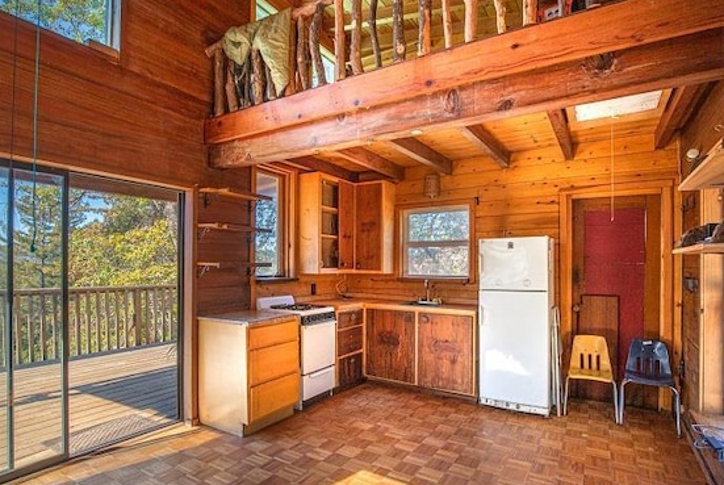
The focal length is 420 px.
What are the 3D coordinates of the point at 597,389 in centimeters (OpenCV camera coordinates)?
(227, 143, 410)

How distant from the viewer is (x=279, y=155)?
317 cm

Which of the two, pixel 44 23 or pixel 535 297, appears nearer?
pixel 44 23

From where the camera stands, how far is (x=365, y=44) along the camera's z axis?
14.9 feet

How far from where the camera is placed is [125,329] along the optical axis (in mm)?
4958

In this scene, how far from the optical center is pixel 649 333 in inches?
155

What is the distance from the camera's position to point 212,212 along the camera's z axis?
3508mm

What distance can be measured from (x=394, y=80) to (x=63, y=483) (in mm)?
3079

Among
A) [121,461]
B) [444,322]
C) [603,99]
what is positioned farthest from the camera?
[444,322]

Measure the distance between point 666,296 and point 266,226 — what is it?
381cm

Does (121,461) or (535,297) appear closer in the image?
(121,461)

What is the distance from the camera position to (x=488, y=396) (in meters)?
3.84

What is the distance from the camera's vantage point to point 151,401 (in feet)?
12.2

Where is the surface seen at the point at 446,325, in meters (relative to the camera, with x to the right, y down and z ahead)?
(0.82, 0.81, 4.10)

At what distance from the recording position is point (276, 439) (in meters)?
3.04

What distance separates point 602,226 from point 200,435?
4.05 metres

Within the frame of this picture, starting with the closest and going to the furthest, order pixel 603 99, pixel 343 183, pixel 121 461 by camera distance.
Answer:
pixel 603 99 → pixel 121 461 → pixel 343 183

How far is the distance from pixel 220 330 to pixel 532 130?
3.18 metres

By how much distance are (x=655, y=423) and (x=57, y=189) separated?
15.8 feet

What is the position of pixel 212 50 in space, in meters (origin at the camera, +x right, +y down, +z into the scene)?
(-1.24, -1.58, 3.45)

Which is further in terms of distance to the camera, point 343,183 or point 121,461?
point 343,183

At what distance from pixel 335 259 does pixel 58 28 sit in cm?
320

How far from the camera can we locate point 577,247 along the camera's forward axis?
4.24 meters
